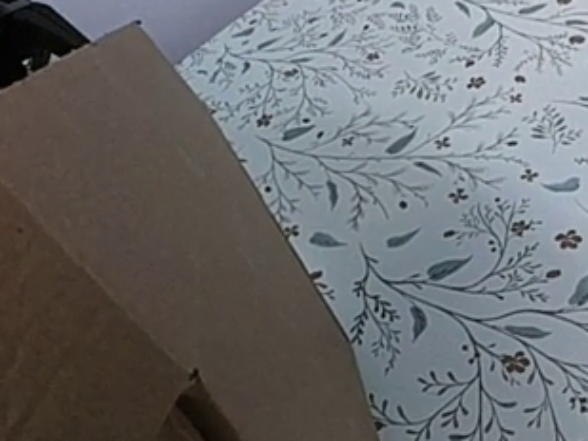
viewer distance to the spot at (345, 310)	43.3 cm.
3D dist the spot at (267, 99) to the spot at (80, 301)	58.5 cm.
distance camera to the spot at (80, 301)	8.6 cm.
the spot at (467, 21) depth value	61.4 cm.
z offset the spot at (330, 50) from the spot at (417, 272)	24.4 cm.
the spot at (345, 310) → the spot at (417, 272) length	5.5 cm.
